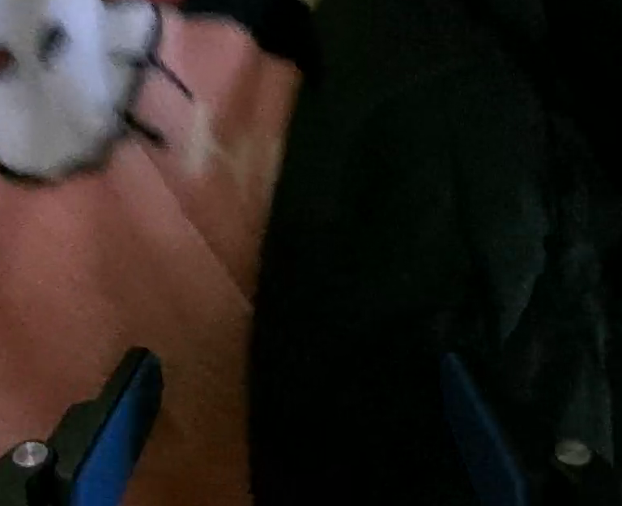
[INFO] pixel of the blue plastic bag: can't see any blue plastic bag
[INFO] pixel of the large black garment: x=471, y=180
[INFO] depth reading for the point at x=203, y=152 (inches): 6
